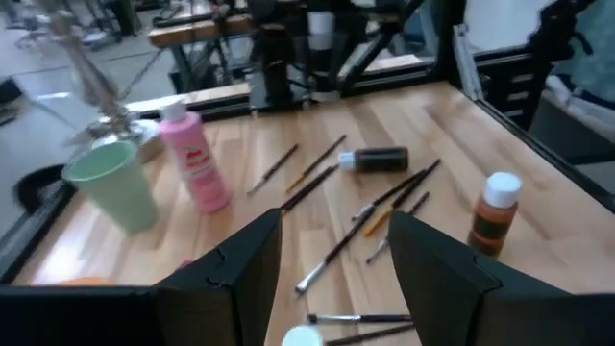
Input: If a robot asked for the rightmost of the bottle at (183, 135) and the white cap at (503, 187) picked the bottle at (183, 135), did it make a mistake?
Output: yes
Input: Suppose the bottle at (183, 135) were carried across to the other side of the gripper. Would the gripper then be to the left of it, as the camera sees it?
Output: yes
Input: If a horizontal line swept up the image from its bottom edge, which would it touch first, the white cap at (503, 187) or the bottle at (183, 135)?
Output: the white cap
Input: If the image is read out row by row starting from the top, is the bottle at (183, 135) reached before the white cap at (503, 187)?
Output: yes
